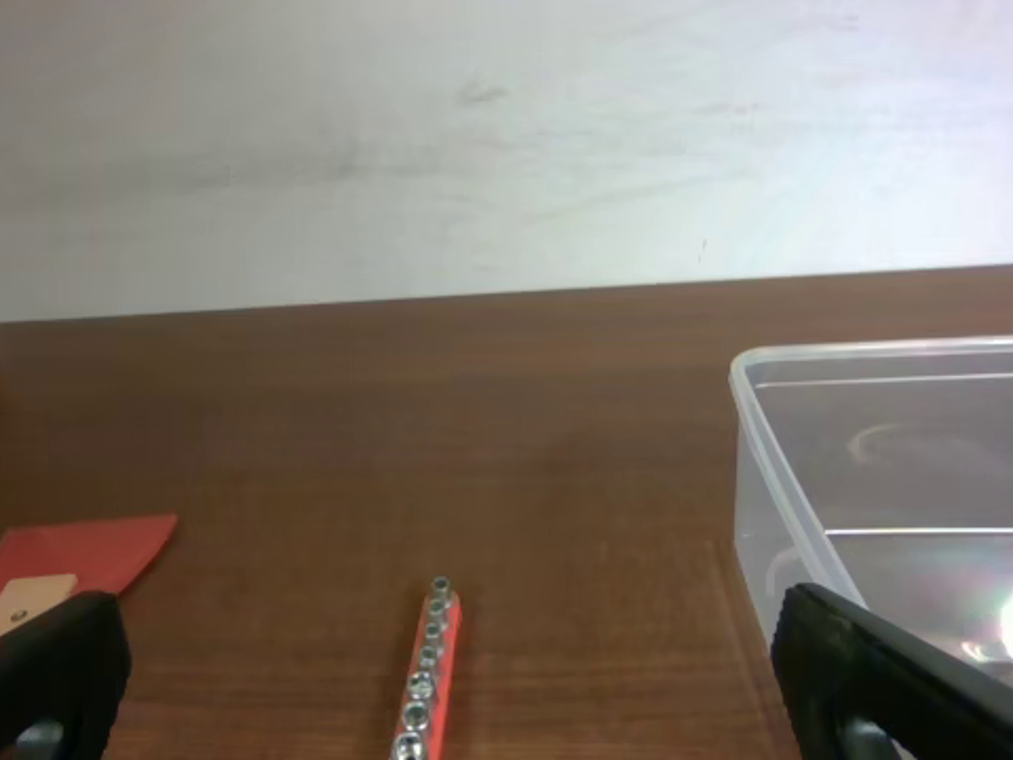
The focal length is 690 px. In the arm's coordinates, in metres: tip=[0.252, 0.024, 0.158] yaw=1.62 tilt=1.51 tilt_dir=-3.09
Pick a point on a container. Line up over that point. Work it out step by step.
Container: at (933, 465)
Where the gripper would land: below the picture
Offset right in the picture ≈ 0.211 m
Offset up in the picture ≈ 0.189 m
Picture right, in the arm's axes = (cos(yaw), sin(yaw)) = (cos(1.62), sin(1.62)) = (-0.049, 0.999)
Picture up, in the arm's axes = (-sin(yaw), cos(yaw)) = (-0.999, -0.049)
Move = offset right × picture right + offset up × picture up = 0.211 × (-0.049, 0.999) + 0.189 × (-0.999, -0.049) = (-0.199, 0.202) m
Goal = tip + move = (0.252, 0.024) + (-0.199, 0.202) = (0.053, 0.226) m
Length of the move = √((-0.199)² + 0.202²) = 0.284 m
Lined up already (within 0.02 m)? 0.284 ≥ 0.02, so no
